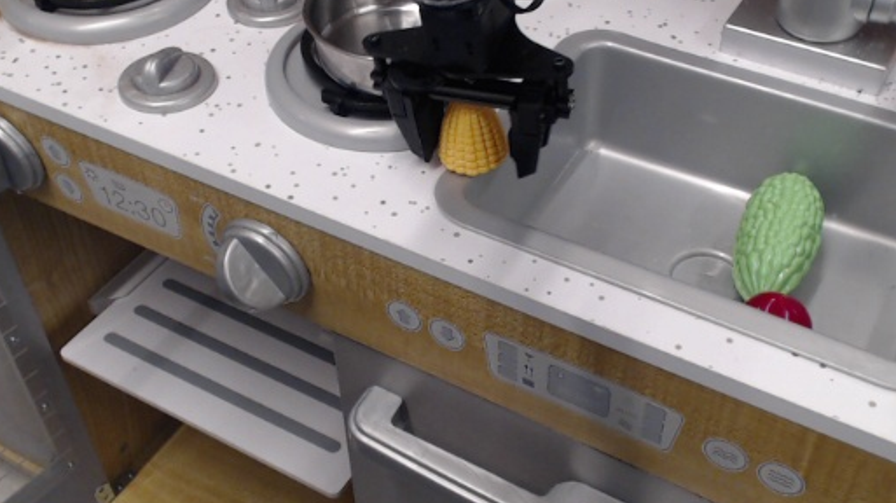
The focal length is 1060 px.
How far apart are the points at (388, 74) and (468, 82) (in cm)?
3.9
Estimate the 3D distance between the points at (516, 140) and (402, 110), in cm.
5.8
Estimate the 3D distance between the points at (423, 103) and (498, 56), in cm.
5.8
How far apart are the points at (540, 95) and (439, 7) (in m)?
0.07
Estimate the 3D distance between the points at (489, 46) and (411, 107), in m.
0.05
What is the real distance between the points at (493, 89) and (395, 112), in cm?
5.2
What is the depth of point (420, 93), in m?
0.52
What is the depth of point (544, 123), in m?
0.50
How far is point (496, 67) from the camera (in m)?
0.48
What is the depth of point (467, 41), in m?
0.47
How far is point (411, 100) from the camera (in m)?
0.51
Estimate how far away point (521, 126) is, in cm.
49.8
